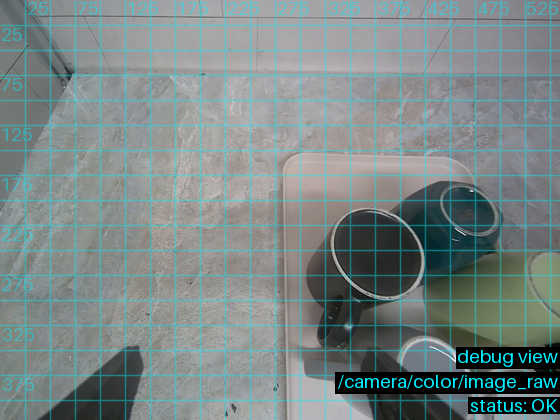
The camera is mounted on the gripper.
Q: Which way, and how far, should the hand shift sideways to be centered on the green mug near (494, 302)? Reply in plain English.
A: Estimate: 0.206 m right.
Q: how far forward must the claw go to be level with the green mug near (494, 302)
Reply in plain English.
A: 0.086 m along the approach axis.
